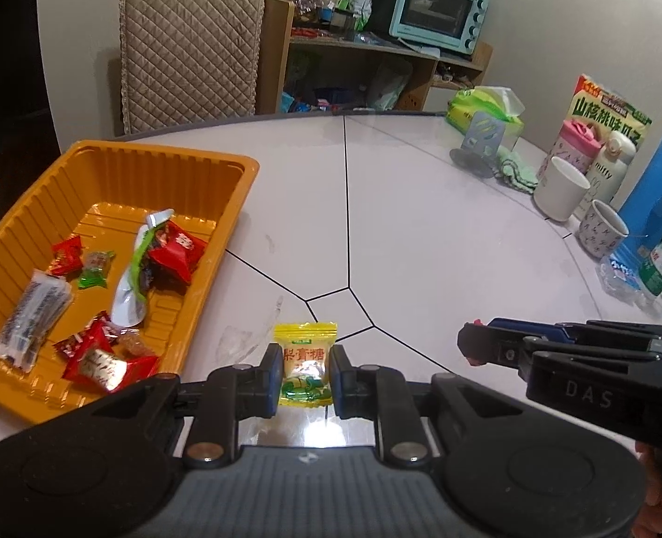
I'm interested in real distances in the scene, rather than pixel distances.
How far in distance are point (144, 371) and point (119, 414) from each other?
0.154m

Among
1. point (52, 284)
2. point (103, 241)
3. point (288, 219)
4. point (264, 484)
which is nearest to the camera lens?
point (264, 484)

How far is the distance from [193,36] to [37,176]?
1.326m

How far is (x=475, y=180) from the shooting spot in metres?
0.527

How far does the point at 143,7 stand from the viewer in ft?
2.141

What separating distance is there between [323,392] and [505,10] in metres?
1.530

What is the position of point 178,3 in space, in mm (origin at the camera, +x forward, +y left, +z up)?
(698, 415, 756)

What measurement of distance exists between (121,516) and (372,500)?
0.041 metres

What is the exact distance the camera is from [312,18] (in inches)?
37.78

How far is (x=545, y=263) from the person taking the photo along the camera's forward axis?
1.376 feet

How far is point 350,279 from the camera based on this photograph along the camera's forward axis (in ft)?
1.079

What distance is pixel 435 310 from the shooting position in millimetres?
325

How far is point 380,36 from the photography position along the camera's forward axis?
1047mm

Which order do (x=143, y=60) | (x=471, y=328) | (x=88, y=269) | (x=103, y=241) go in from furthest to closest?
(x=143, y=60)
(x=103, y=241)
(x=88, y=269)
(x=471, y=328)

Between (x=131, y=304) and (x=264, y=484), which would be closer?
(x=264, y=484)

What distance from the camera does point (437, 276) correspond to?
1.169ft

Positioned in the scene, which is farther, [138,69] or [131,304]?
[138,69]

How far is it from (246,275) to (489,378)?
242 millimetres

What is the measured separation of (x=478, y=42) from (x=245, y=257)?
1.444 m

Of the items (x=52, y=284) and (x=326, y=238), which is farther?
(x=326, y=238)

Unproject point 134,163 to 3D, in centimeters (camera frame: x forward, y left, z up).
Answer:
(30.1, 19.8, 10.8)

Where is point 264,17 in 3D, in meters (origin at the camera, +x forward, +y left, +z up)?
(0.832, 0.185, 0.755)

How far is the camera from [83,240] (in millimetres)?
284
